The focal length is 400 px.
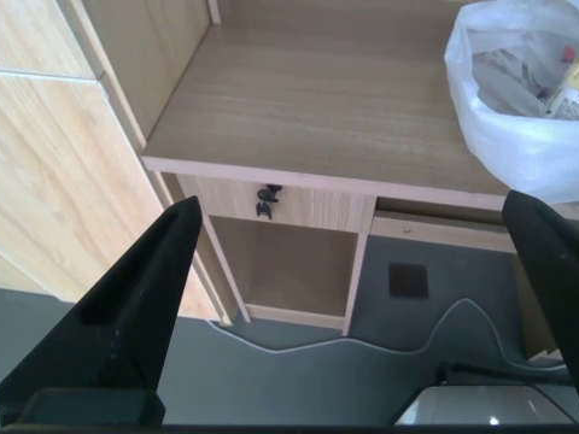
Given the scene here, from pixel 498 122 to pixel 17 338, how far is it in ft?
4.205

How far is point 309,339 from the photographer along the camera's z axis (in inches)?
42.77

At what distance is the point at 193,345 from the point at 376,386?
0.498 m

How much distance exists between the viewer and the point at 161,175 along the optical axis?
22.75 inches

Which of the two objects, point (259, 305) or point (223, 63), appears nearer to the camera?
point (223, 63)

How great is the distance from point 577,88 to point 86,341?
0.501m

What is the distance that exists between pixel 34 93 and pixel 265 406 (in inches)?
32.99

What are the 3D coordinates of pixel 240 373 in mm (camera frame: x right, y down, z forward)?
(-127, 409, 1047)

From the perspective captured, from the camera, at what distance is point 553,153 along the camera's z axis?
0.389m

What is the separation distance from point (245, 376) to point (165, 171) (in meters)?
0.686

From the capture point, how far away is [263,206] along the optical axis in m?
0.571

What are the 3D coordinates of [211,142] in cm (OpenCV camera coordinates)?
(-10.3, -9.7, 53.9)

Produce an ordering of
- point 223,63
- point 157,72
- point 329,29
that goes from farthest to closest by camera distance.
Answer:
point 329,29 → point 223,63 → point 157,72

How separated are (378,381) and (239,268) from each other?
468mm

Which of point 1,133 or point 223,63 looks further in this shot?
point 223,63

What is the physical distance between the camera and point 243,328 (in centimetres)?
111.3

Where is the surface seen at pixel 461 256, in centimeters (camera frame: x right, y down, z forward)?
(53.2, 12.3, 121.2)

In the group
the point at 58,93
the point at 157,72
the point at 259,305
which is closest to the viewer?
the point at 58,93

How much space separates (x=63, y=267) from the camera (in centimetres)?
90.8

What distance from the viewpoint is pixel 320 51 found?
0.658 m

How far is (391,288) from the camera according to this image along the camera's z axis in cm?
115.4

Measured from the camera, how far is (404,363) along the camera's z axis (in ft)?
3.390

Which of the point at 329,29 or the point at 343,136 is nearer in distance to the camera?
the point at 343,136
